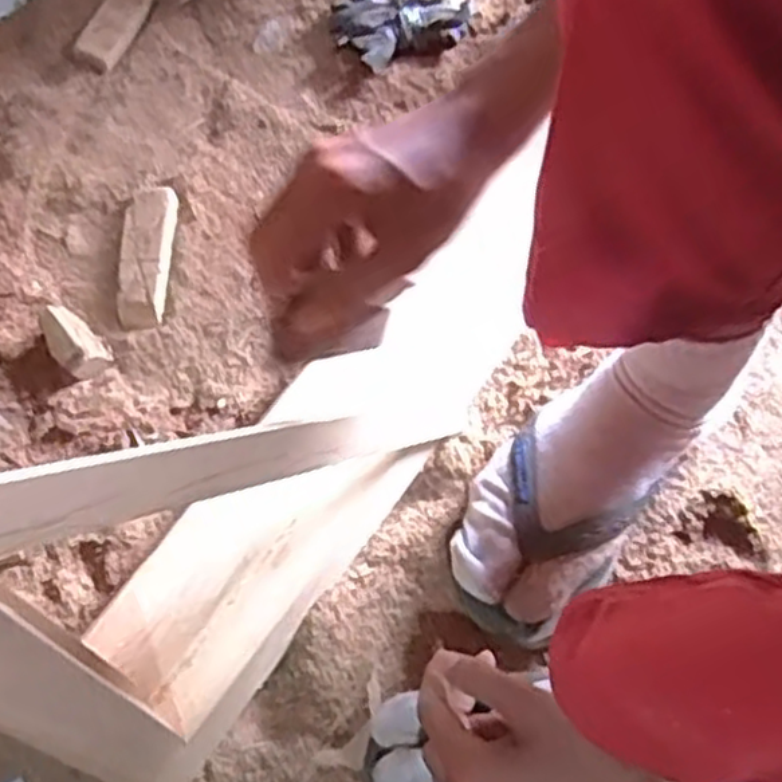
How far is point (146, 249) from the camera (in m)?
0.722
